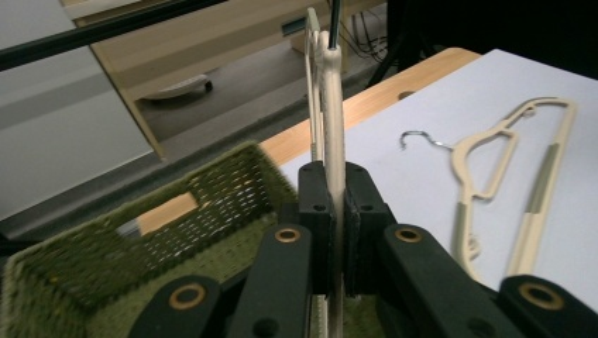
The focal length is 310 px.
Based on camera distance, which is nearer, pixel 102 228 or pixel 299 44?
pixel 102 228

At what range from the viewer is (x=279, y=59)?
2.142m

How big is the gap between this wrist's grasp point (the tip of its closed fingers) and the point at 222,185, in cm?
27.0

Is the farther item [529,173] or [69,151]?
[69,151]

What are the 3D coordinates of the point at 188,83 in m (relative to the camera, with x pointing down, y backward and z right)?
(-0.513, -1.834, -0.668)

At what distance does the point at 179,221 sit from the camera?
1.174ft

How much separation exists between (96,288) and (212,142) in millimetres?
1272

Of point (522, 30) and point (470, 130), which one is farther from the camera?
point (522, 30)

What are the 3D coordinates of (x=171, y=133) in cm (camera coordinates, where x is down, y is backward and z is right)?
(-19.7, -167.4, -70.2)

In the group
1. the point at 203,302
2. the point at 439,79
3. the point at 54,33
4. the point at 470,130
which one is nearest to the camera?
the point at 203,302

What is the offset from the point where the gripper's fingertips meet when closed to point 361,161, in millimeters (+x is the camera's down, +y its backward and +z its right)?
(-20, -369, 88)

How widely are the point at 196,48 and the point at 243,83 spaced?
0.607 metres

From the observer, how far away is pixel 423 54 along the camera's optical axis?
163.6 centimetres

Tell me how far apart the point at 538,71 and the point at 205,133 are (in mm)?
1424

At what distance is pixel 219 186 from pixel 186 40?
1.183 m

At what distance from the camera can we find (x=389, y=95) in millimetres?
637

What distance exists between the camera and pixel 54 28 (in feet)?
3.357

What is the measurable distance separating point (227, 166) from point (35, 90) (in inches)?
45.97

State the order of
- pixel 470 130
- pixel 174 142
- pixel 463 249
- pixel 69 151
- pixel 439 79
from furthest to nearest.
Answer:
pixel 174 142
pixel 69 151
pixel 439 79
pixel 470 130
pixel 463 249

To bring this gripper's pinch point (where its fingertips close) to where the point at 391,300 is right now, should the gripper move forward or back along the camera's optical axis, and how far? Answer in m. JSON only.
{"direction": "back", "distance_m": 0.041}

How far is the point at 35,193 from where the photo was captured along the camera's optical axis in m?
1.270

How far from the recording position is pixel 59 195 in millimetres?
1329

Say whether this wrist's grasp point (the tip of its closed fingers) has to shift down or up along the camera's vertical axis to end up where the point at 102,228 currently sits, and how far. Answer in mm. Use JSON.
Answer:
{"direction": "down", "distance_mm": 53}

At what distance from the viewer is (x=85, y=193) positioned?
1.388 metres

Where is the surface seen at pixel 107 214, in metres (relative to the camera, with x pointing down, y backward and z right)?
(0.046, -0.306, -0.193)

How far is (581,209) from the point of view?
37.6 centimetres

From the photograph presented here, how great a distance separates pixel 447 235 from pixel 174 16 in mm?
971
